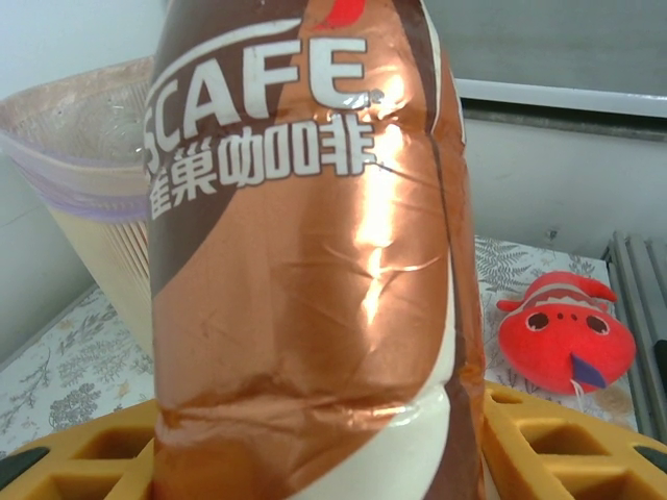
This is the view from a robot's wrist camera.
Query: Note to self: check how much farther the surface at (537, 233) is from the camera than the surface at (650, 343).
Result: About 29.1 centimeters
Query: Say whether the surface at (52, 83) is located less than 85 centimeters from the camera that shot this.
Result: Yes
Query: Which is closer: the surface at (140, 242), the surface at (435, 69)?
Result: The surface at (435, 69)
Query: Which is farther from the spot the photo was taken from, the surface at (334, 100) or the surface at (464, 58)?
Result: The surface at (464, 58)
Query: How long would a straight line from the surface at (435, 69) to the surface at (334, 100) be?
Result: About 2.1 centimeters
